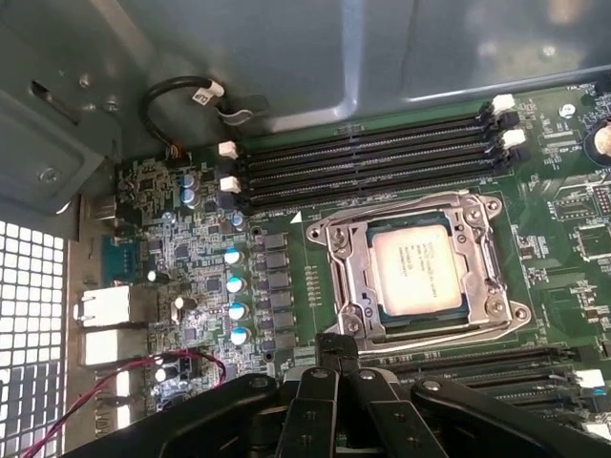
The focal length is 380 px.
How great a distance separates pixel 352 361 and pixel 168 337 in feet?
0.35

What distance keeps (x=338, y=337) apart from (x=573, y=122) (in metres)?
0.17

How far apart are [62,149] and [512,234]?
211mm

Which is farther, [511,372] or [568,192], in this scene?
[568,192]

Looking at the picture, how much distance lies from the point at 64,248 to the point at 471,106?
8.75 inches

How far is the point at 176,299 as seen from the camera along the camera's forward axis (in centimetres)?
20.3

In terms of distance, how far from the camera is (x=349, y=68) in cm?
17.8

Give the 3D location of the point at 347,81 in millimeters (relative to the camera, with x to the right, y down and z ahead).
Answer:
(21, -76, 188)

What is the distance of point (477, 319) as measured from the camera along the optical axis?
0.18 m

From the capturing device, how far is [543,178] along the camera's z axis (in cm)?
19.7

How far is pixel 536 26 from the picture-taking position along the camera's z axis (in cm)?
16.3

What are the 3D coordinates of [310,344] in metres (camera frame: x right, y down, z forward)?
(0.002, 0.056, 0.190)

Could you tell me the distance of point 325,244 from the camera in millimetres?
200

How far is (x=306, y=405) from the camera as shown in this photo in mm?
96

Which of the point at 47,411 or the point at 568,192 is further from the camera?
the point at 568,192

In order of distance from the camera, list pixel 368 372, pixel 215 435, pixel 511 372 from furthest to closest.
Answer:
pixel 511 372 → pixel 368 372 → pixel 215 435

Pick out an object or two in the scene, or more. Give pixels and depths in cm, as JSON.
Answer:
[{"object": "cpu", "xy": [417, 270], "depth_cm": 18.5}]

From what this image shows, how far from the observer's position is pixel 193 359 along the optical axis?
19.1cm
